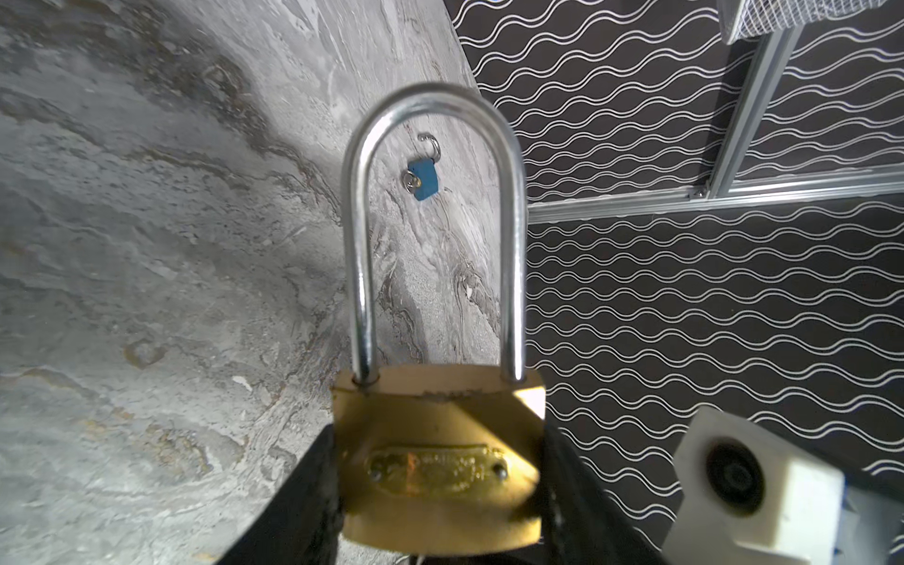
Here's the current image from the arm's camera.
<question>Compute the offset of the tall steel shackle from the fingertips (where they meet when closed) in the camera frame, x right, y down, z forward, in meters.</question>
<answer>(-0.003, -0.086, -0.020)</answer>
